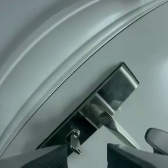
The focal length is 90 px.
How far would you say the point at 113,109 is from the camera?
0.186 meters

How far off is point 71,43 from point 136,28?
7.73 inches

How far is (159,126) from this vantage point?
0.717 feet

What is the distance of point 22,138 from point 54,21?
26.4 cm

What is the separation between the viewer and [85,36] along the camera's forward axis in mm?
187

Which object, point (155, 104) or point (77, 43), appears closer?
point (77, 43)

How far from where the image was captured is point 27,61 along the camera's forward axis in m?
0.157

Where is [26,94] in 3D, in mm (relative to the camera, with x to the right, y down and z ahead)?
(-117, 18, 164)

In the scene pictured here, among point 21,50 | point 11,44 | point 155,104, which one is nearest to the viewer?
point 21,50

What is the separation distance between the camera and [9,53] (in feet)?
0.515

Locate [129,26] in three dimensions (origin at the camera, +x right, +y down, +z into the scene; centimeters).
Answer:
(12.2, -16.1, 21.8)

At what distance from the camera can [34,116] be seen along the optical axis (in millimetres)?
170

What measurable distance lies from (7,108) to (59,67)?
142 millimetres

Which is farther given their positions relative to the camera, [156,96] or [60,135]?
[156,96]

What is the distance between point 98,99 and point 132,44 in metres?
0.171

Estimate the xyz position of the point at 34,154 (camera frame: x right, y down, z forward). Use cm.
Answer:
(-5.0, 6.6, 6.4)

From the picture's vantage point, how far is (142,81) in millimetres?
214

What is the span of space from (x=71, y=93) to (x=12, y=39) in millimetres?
189

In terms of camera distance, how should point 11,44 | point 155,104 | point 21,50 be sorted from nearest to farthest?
point 21,50, point 11,44, point 155,104

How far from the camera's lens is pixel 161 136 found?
80 millimetres

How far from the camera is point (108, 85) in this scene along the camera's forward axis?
18.7cm

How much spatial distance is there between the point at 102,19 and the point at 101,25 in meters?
0.014

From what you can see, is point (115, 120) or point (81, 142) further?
point (115, 120)
